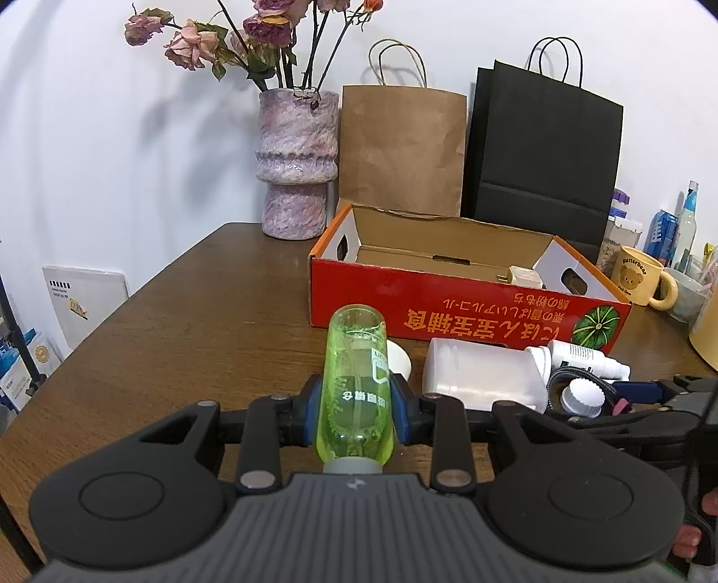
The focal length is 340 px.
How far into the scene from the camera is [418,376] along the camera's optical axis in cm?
26.4

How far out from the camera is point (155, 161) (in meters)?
0.584

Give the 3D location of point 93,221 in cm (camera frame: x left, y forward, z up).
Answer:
(68.8, 65.3, 20.3)

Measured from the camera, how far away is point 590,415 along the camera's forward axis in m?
0.214

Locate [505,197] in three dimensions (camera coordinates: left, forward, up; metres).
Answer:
(-0.228, 0.465, 0.158)

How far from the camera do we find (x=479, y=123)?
449mm

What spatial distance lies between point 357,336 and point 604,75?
73.2 cm

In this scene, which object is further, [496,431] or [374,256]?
[374,256]

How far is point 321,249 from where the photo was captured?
30.4 cm

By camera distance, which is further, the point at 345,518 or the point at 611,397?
the point at 611,397

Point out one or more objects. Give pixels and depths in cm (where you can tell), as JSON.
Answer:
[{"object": "brown bag", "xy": [400, 148], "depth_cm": 49.3}, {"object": "green transparent bottle", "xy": [357, 381]}, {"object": "red cardboard box", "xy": [467, 310], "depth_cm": 28.5}, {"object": "black bag", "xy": [539, 157], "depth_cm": 43.2}, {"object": "vase", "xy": [299, 166], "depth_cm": 46.0}]

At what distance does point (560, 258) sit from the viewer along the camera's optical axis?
1.389ft

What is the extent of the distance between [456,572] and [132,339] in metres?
0.333

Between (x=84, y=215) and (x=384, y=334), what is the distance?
2.993ft

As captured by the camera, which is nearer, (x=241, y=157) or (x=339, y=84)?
(x=339, y=84)

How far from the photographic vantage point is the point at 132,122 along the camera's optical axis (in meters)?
0.538

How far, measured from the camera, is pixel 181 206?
0.630 m

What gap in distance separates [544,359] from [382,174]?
1.284 ft
